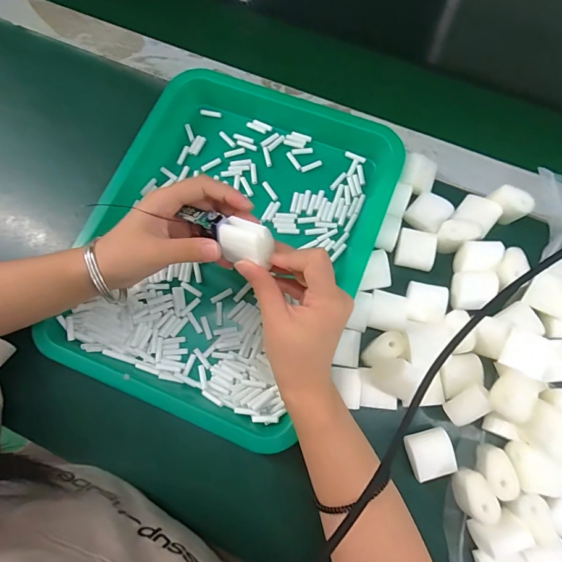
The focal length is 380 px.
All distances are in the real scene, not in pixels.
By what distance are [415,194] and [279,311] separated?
0.21 meters

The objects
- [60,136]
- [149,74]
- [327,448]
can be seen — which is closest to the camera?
[327,448]

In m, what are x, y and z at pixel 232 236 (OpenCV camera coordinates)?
(-0.034, -0.031, 0.263)

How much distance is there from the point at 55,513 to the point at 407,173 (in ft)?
1.29

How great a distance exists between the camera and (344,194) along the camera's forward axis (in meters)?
0.38

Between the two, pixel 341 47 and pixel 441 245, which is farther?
pixel 341 47

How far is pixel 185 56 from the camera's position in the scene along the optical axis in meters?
0.43

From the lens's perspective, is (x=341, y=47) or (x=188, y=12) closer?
(x=188, y=12)

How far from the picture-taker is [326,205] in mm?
381

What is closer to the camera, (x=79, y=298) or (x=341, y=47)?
(x=79, y=298)

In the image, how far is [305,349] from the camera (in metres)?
0.26

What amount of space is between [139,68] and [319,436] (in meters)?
0.44

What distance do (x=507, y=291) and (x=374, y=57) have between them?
0.82 m

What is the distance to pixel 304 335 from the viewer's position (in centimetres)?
25.4

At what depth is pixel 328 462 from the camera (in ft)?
0.84

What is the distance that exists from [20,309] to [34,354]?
59 mm

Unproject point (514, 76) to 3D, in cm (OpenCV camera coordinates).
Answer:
(50.8, -44.5, 81.6)

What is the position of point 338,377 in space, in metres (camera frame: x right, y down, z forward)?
(0.049, 0.082, 0.320)

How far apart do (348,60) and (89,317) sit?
2.858ft

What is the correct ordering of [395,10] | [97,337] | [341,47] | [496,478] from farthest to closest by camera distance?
1. [341,47]
2. [395,10]
3. [97,337]
4. [496,478]

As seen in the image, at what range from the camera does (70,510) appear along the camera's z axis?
244mm

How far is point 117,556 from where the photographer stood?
0.23m

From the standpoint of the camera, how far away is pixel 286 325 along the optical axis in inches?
10.18
